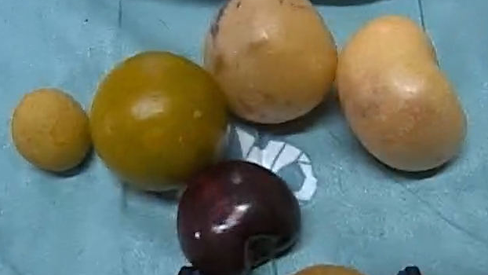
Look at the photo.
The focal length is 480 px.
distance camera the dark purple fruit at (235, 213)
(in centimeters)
11.4 cm
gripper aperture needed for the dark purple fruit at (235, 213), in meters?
0.031 m
